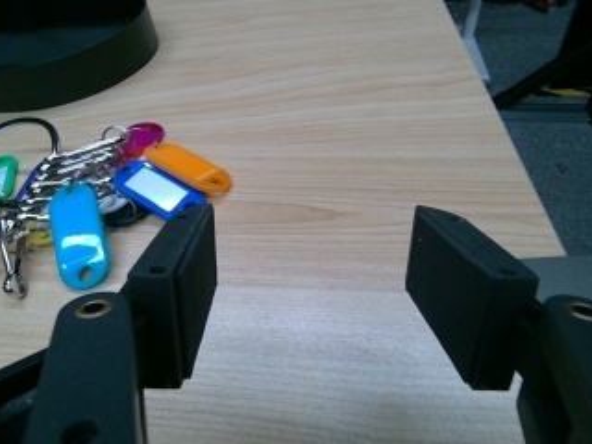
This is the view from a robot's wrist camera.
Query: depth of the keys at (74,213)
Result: Somewhere near 0.166 metres.
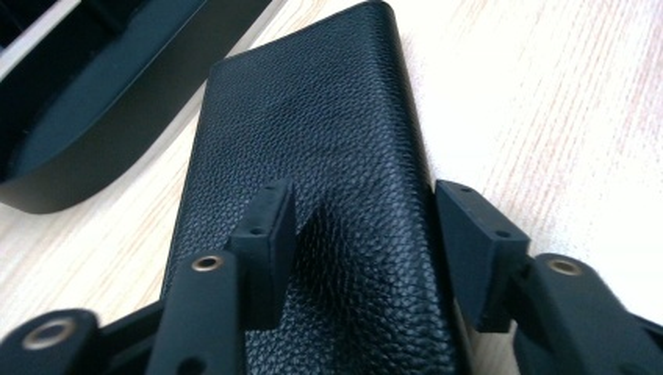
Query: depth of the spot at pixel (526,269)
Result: Somewhere near 0.066 metres.
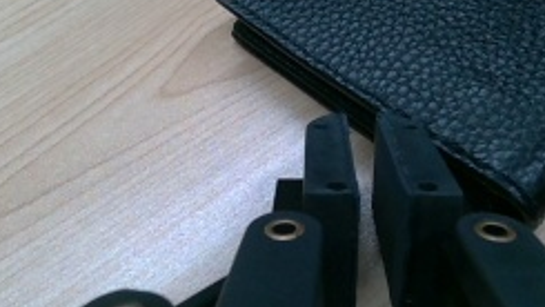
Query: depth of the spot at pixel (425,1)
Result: Somewhere near 0.105 metres.
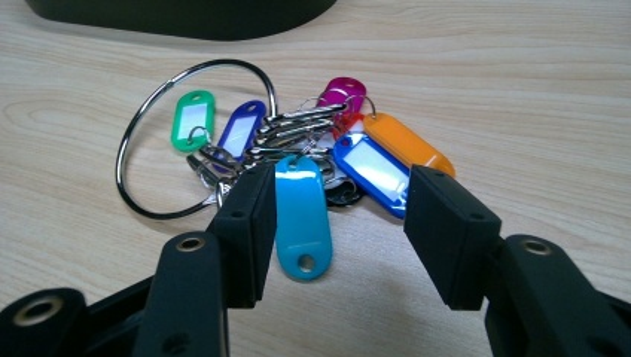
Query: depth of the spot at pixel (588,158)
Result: Somewhere near 0.144 metres.
